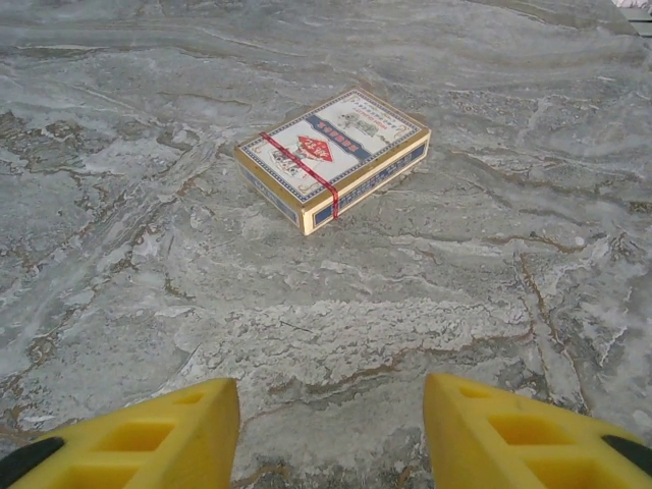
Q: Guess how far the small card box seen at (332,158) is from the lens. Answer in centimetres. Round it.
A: Roughly 20 centimetres from the viewpoint.
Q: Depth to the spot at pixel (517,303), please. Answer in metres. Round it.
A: Close to 0.17 metres.
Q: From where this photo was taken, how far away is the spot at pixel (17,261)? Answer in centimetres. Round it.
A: 19 centimetres from the camera.
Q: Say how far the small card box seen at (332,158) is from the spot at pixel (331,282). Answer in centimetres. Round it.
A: Around 6 centimetres, point to point.
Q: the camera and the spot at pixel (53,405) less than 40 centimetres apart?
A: yes
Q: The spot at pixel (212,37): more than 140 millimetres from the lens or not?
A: yes
